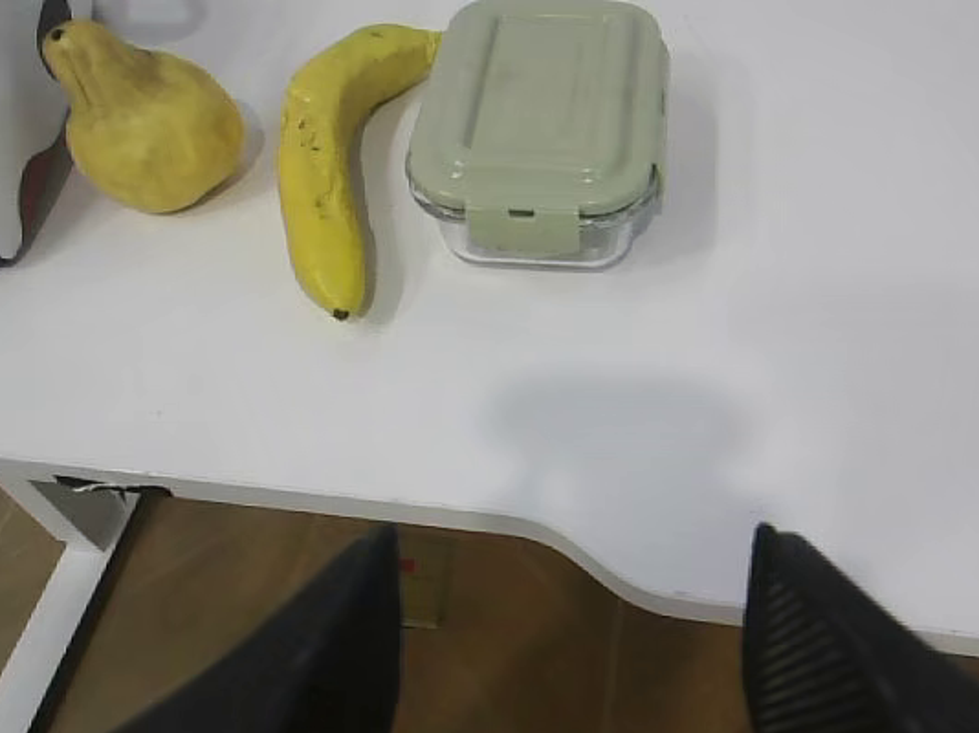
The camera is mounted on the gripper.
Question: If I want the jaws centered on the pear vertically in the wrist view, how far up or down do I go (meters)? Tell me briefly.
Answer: 0.022 m up in the wrist view.

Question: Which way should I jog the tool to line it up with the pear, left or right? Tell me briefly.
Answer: Hmm, left.

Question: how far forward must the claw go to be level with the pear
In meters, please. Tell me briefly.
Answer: Approx. 0.311 m.

